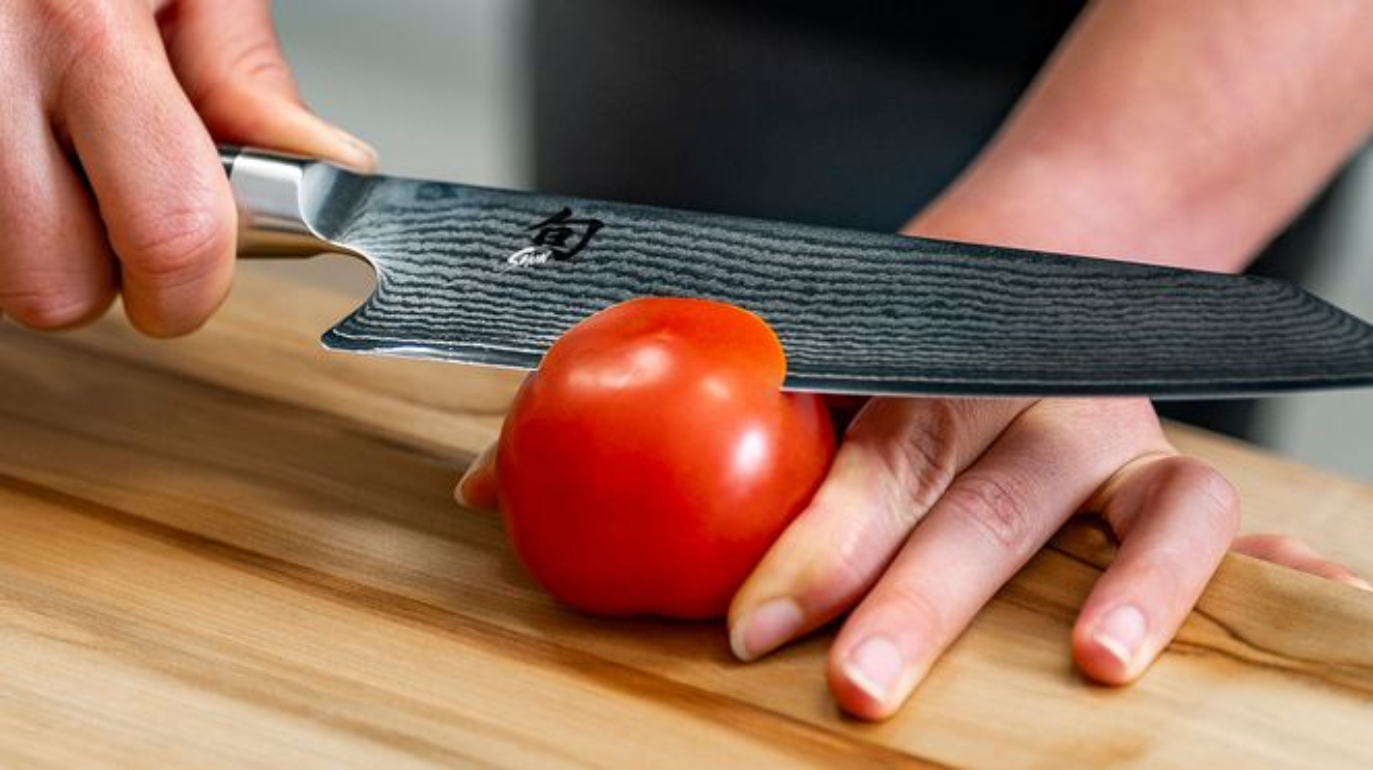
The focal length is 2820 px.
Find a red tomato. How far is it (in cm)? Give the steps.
Location: (659, 456)
Opposite edges: (535, 576), (779, 344)
Size in the image = √((779 − 535)² + (576 − 344)²) = 337 px
Actual size ≈ 6.2 cm
Depth = focal length × actual size ÷ size in the image = 2820 × 6.2 ÷ 337 = 51.9 cm
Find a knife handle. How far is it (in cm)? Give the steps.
Location: (276, 201)
Opposite edges: (247, 147), (303, 255)
Size in the image = √((303 − 247)² + (255 − 147)²) = 122 px
Actual size ≈ 2.6 cm
Depth = focal length × actual size ÷ size in the image = 2820 × 2.6 ÷ 122 = 60.1 cm
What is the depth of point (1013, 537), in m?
0.546
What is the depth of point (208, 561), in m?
0.561
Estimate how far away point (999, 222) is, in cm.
61.0
